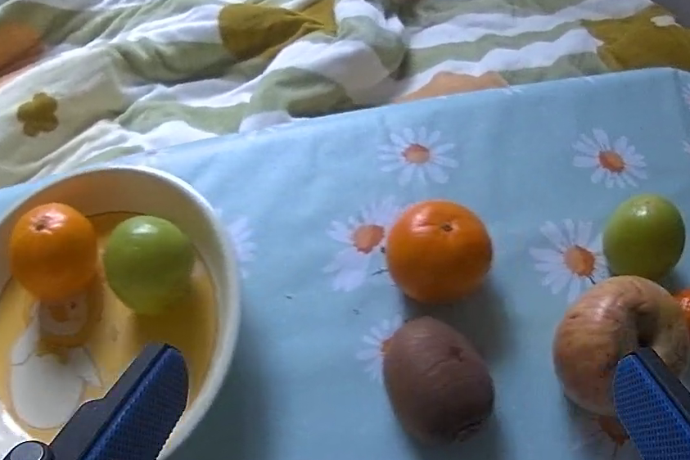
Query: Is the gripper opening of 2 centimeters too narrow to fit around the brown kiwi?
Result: yes
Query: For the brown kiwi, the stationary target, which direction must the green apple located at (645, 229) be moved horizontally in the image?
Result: left
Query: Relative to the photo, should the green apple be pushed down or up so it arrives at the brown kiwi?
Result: down
